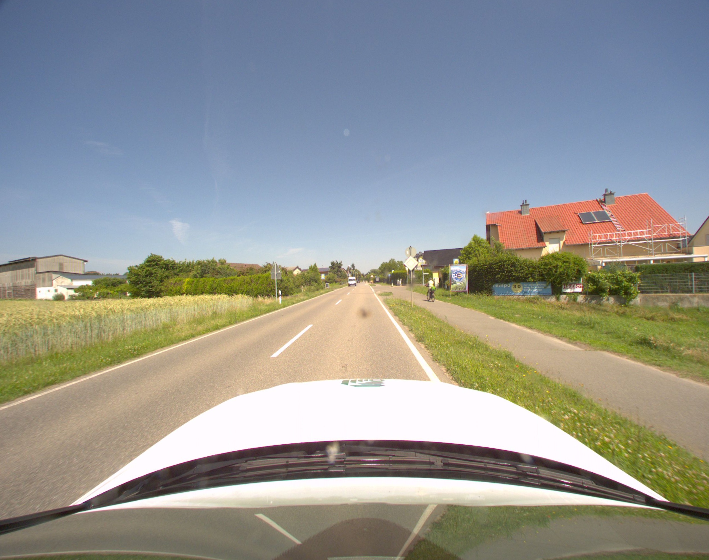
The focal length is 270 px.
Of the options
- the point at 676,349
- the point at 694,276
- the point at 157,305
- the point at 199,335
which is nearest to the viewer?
the point at 676,349

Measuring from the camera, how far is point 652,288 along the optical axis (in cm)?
1742

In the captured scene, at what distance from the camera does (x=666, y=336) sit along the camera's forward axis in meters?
7.62

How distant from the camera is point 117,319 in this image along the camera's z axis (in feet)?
28.2

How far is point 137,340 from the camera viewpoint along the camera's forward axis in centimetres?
719

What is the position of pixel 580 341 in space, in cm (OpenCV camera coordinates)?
(628, 177, 752)

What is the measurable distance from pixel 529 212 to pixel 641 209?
9.50 metres

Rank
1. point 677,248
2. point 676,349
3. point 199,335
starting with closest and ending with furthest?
point 676,349, point 199,335, point 677,248

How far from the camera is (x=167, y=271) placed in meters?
41.7

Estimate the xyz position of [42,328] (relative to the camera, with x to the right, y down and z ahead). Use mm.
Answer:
(-7788, 1217, 6522)

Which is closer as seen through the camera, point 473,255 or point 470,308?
point 470,308

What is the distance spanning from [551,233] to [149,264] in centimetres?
5372

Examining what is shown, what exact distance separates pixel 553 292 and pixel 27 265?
116 m

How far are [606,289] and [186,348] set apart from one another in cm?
2395

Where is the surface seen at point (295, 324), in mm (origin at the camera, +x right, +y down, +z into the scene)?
(-2360, 1652, 9719)

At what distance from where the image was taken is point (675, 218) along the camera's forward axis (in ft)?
78.9

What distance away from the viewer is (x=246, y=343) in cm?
680

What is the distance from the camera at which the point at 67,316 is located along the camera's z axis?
7171mm

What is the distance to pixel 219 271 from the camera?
37.5m

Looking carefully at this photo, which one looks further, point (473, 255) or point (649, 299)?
point (473, 255)

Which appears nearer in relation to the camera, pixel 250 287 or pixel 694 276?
pixel 694 276

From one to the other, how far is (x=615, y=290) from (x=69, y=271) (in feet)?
371

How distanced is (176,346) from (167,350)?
412 millimetres
